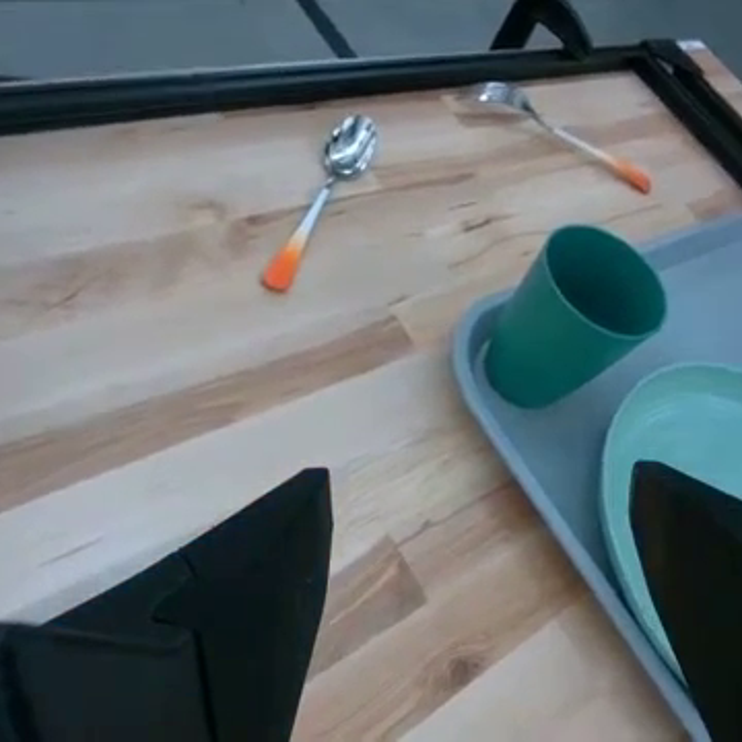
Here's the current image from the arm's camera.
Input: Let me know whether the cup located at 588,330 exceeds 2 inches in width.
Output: Yes.
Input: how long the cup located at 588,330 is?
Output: Roughly 4.5 inches at its longest.
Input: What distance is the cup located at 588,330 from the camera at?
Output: Roughly 13.6 inches.
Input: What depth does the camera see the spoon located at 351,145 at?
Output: 19.0 inches from the camera.
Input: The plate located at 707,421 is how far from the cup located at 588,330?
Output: 7.0 inches or so.
